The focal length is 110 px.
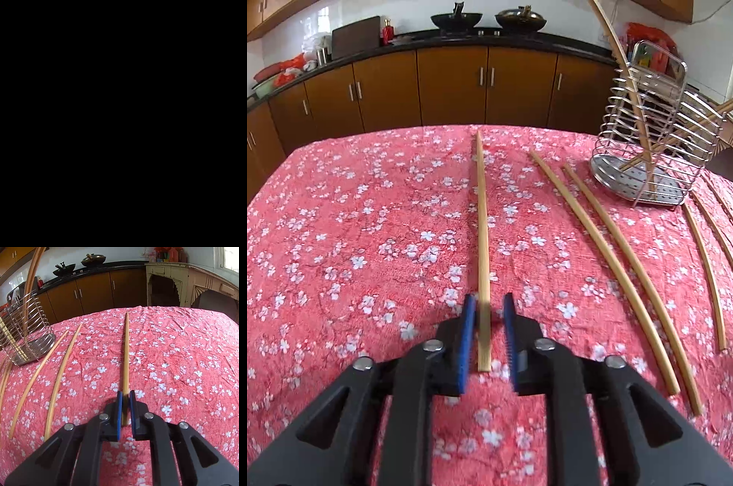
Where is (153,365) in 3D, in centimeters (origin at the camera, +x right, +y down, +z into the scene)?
(4.7, -0.2, 15.1)

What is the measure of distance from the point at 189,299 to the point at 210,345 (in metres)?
0.48

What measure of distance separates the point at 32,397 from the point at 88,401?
102 millimetres

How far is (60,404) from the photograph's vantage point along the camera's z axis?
12.6 cm

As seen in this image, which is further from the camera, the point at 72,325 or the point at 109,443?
the point at 72,325

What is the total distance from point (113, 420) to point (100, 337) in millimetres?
165

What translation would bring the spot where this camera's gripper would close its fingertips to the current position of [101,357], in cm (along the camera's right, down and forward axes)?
(-3.5, -5.1, 4.3)

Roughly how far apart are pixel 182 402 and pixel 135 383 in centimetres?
6.2

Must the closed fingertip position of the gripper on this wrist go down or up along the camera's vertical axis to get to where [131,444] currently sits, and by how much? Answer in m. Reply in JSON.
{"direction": "down", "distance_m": 0.039}

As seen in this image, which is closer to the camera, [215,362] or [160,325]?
[215,362]

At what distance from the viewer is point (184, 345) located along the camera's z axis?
17.2 centimetres

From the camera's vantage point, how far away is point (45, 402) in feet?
0.42

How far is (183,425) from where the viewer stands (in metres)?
0.06

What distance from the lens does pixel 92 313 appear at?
11.11 inches

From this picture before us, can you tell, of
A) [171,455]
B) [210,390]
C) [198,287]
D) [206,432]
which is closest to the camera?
[171,455]

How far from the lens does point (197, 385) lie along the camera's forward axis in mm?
121

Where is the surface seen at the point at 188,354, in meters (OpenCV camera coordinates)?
(0.112, -0.020, 0.158)

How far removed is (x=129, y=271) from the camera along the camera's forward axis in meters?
0.86

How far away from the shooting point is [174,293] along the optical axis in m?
1.01

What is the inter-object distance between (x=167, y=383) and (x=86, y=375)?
10.9 centimetres

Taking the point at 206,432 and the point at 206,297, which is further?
the point at 206,297

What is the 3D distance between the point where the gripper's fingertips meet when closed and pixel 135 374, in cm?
3.3

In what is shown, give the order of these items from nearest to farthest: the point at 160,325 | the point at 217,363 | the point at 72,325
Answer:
1. the point at 217,363
2. the point at 160,325
3. the point at 72,325

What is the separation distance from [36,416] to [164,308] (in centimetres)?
38.2

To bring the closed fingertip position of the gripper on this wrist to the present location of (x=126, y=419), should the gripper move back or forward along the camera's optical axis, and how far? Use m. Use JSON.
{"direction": "back", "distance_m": 0.023}

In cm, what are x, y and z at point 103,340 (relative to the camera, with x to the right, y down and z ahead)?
(-2.9, -4.7, 19.9)

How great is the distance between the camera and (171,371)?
14.0cm
